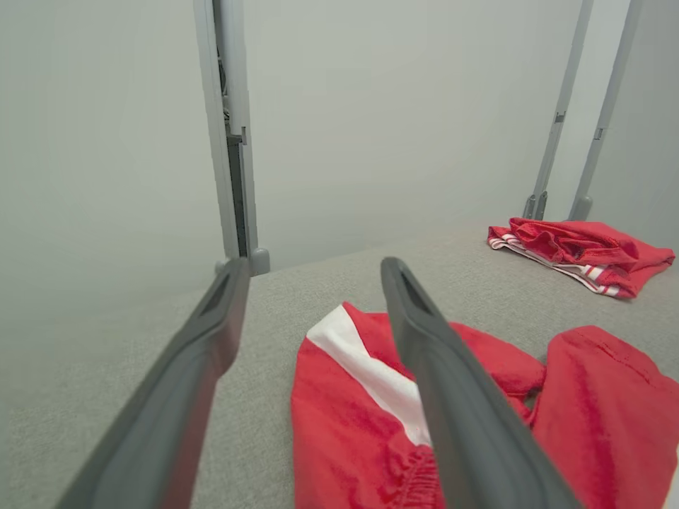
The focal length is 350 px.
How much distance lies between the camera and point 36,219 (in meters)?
0.525

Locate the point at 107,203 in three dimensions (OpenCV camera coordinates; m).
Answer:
(-0.400, -0.088, 0.570)

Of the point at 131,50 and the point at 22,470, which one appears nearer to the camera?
the point at 22,470

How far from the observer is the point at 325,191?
0.798 metres

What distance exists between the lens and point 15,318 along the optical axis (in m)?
0.563

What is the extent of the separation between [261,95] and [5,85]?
387 millimetres

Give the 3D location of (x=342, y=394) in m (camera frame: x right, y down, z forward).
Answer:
(0.002, 0.093, 0.233)

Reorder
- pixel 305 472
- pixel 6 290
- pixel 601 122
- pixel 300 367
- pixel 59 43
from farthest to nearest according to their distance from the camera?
pixel 601 122 → pixel 6 290 → pixel 59 43 → pixel 300 367 → pixel 305 472

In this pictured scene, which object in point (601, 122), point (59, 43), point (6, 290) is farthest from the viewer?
point (601, 122)

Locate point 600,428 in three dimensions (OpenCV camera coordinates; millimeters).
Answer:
(160, 107, 216)

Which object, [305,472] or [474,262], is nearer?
[305,472]

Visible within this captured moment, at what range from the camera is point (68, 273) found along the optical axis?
582mm

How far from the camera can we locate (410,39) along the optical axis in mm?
744

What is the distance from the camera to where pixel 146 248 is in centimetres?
63.5

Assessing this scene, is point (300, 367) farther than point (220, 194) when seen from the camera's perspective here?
No

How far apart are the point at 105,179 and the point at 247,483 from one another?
55.5 centimetres

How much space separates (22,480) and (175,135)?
1.736ft

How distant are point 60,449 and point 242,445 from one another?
121mm

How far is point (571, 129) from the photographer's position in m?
1.134

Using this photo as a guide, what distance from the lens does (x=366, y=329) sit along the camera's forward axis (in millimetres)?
264

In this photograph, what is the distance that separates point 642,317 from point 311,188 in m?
0.602

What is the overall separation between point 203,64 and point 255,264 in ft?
1.336

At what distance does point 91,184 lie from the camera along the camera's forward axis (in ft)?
1.796
